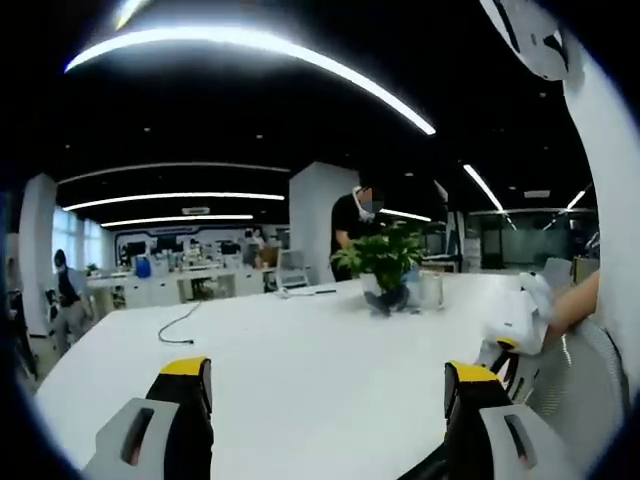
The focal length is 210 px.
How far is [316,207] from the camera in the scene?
3.256 metres

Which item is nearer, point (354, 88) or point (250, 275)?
point (354, 88)

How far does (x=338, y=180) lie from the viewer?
3.452 metres

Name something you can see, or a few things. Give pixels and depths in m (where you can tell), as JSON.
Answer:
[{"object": "potted plant", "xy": [385, 262], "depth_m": 0.774}, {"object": "thin cable", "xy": [168, 341]}, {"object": "remote", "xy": [424, 468]}, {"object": "person", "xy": [356, 225]}]

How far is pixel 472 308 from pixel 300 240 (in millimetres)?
3223

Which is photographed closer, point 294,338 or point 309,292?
point 294,338

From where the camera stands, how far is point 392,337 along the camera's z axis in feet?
1.684

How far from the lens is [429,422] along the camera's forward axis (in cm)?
20.2

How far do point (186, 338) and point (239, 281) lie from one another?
219.7 cm

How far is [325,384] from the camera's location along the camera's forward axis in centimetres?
33.2

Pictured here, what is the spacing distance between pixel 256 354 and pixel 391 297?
519 millimetres

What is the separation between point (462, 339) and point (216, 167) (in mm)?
4060

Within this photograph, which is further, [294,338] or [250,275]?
[250,275]

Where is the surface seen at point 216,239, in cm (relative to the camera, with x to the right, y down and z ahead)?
(-287.4, -49.1, 474.2)

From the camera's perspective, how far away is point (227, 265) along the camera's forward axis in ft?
10.492

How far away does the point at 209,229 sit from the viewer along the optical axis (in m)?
4.692

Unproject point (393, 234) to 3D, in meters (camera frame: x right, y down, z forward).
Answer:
(0.253, -0.100, 0.832)

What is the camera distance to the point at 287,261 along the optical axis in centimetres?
278.8
